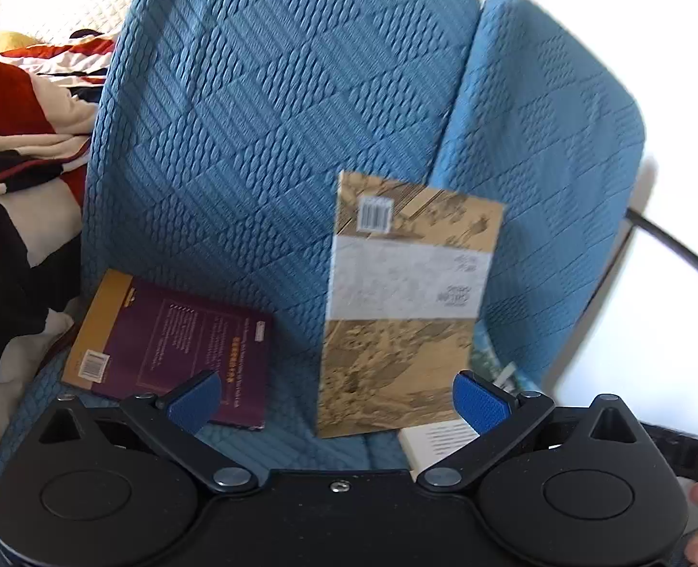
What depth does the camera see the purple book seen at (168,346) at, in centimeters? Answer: 32.8 centimeters
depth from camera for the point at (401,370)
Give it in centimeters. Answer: 38.3 centimeters
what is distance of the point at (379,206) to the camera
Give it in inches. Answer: 13.5 inches
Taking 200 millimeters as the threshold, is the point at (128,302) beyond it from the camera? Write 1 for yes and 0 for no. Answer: 1
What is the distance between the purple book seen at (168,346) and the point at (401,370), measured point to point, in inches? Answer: 9.8 inches
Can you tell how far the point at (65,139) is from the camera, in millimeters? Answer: 326 millimeters
